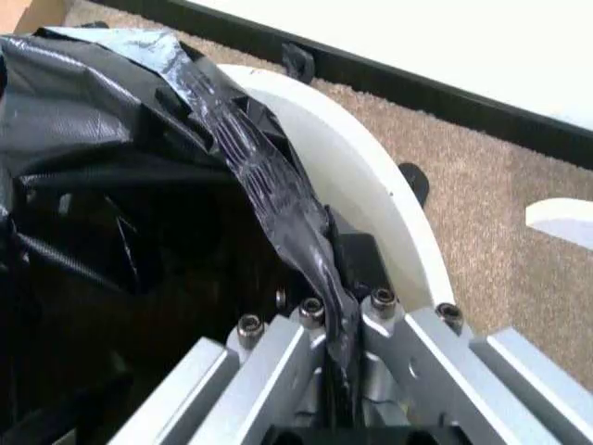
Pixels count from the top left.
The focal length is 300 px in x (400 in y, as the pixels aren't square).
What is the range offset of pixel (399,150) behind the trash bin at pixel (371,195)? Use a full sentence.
Pixel (399,150) sits deeper in the scene than the trash bin at pixel (371,195), by 310 millimeters.
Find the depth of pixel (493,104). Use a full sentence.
From the lens, pixel (493,104) is about 482 millimeters away.
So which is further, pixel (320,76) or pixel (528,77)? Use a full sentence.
Ranking pixel (320,76) and pixel (528,77) by depth, the farther comes out as pixel (320,76).
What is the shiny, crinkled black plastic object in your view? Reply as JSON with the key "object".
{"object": "garbage bag"}
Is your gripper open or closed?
Closed, pinching black plastic
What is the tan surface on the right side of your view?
Carpeted floor
